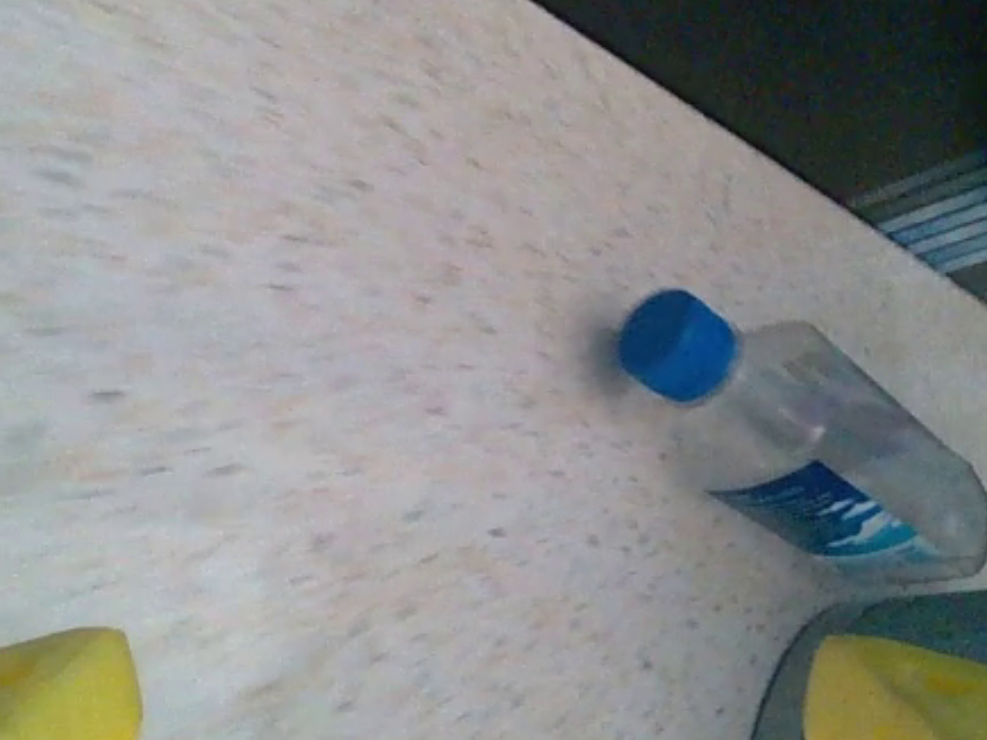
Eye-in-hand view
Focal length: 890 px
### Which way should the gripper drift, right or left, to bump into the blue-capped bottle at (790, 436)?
Right.

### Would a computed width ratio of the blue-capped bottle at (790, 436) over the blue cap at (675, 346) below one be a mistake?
Yes.

